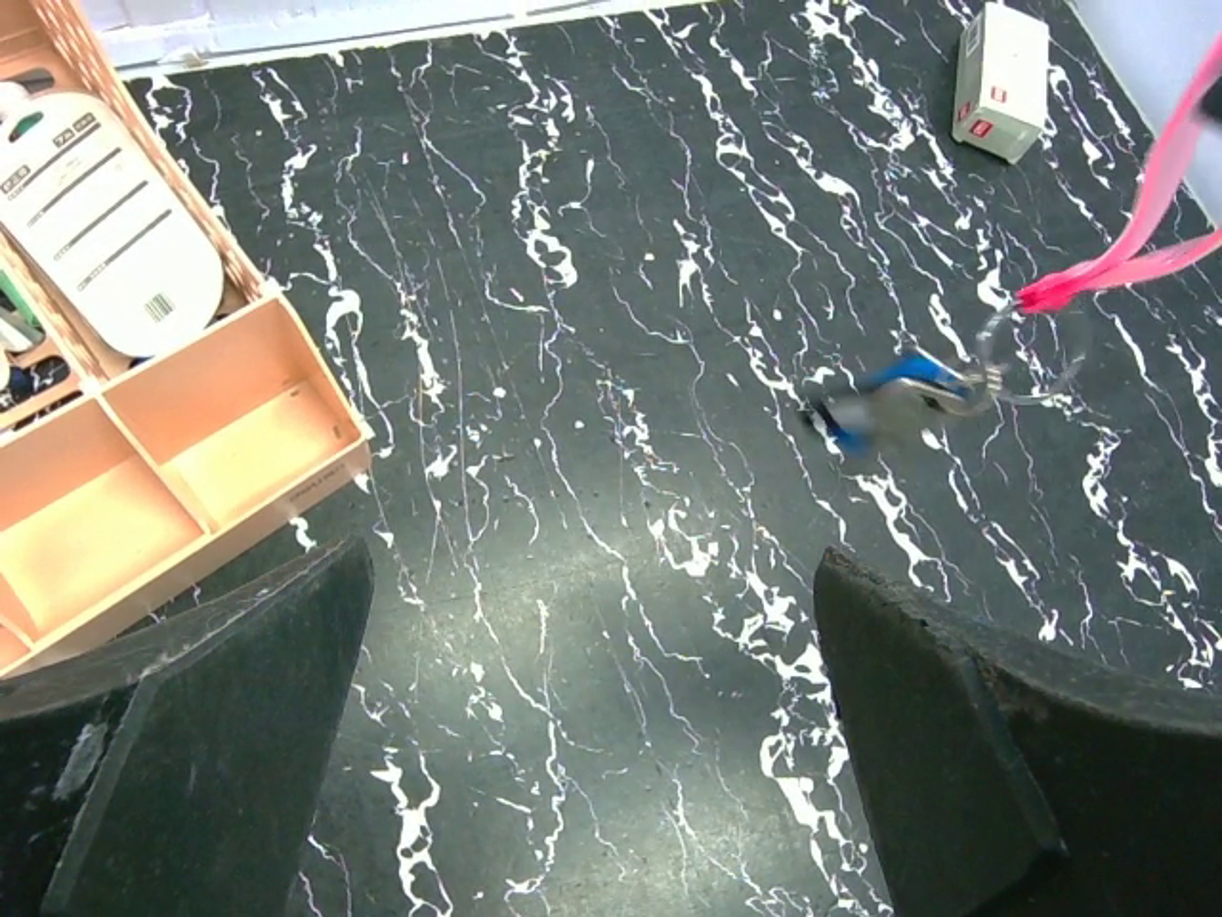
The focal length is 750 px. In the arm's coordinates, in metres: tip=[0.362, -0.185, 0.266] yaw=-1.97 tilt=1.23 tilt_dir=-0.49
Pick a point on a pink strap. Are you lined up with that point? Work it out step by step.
Pink strap: pixel (1114, 268)
Going straight down, the gripper lands at: (481, 663)
Error right in the image ~ 0.124 m
Error up in the image ~ 0.073 m
Image right, in the arm's axes = (cos(yaw), sin(yaw)) = (cos(-1.97), sin(-1.97)) = (-0.389, -0.921)
Image up, in the arm's axes = (-sin(yaw), cos(yaw)) = (0.921, -0.389)
Move = error right * image right + error up * image up = 0.124 * (-0.389, -0.921) + 0.073 * (0.921, -0.389) = (0.019, -0.143) m
Target = tip + move = (0.362, -0.185) + (0.019, -0.143) = (0.381, -0.328) m
Length of the move = sqrt(0.019**2 + (-0.143)**2) = 0.144 m
Lined up (within 0.02 m)? 0.144 >= 0.02, so no
